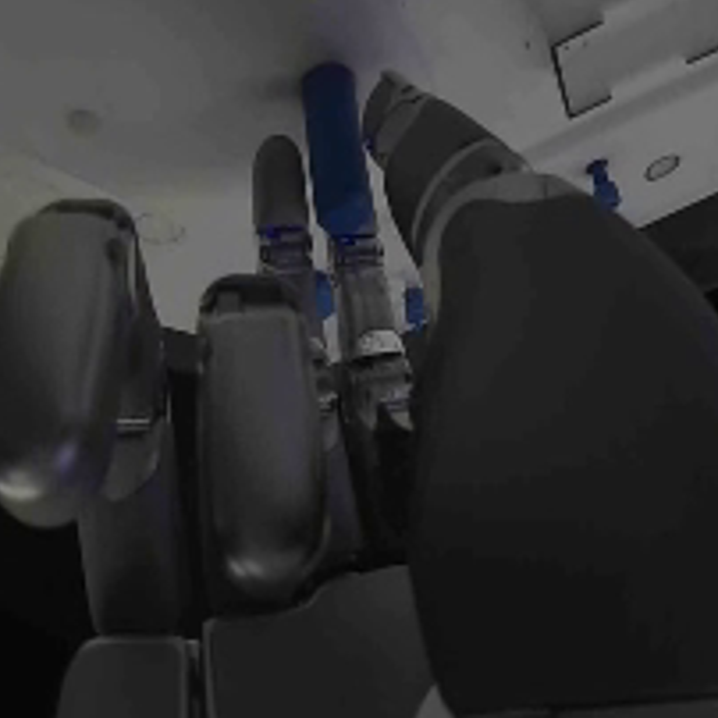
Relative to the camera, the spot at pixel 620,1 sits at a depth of 10.8 centimeters.
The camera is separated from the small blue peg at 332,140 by 12.2 centimeters.
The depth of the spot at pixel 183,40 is 10.8 centimeters.
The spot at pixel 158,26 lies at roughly 10.2 centimeters from the camera.
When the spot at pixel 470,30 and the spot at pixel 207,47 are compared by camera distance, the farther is the spot at pixel 470,30.
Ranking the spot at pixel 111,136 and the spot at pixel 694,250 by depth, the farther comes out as the spot at pixel 694,250.
